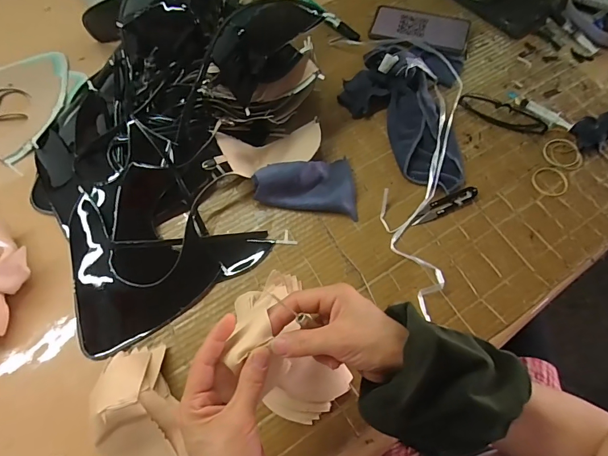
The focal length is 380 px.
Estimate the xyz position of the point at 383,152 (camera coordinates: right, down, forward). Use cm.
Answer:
(12.0, -11.4, 57.0)

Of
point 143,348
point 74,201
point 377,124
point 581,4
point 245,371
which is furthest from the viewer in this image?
point 581,4

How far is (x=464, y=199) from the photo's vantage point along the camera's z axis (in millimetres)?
529

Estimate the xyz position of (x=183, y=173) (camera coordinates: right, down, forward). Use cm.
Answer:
(-16.4, -7.5, 51.3)

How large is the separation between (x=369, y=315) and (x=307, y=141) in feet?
1.000

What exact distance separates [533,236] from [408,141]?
0.709ft

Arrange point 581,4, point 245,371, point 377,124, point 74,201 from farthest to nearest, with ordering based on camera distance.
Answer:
point 581,4, point 377,124, point 74,201, point 245,371

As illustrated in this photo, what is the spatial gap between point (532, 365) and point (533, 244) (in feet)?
0.668

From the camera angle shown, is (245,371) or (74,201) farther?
(74,201)

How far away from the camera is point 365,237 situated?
0.516m

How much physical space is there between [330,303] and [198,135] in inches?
12.89

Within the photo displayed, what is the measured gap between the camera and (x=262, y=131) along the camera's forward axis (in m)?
0.571

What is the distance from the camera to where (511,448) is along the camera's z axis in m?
0.333

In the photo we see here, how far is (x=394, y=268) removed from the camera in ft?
1.632

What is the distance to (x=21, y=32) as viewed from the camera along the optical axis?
68.8 cm

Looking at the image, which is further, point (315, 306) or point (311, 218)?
point (311, 218)

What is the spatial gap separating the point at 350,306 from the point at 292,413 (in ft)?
0.624

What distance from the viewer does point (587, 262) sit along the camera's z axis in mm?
498

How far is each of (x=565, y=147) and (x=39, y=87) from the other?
83.7cm

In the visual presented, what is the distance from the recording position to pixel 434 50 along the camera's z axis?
2.054ft

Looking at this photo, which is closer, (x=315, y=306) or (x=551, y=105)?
(x=315, y=306)

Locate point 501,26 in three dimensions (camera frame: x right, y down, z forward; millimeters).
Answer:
(349, -356, 664)

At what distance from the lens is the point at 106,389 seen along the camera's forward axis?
39.9cm
